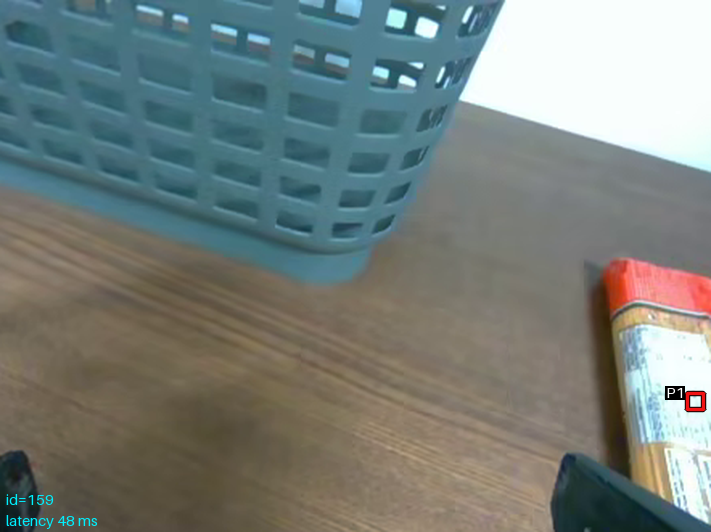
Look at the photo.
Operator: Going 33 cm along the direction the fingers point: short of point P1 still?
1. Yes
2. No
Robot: 2.
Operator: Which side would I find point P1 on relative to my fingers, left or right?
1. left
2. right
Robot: 2.
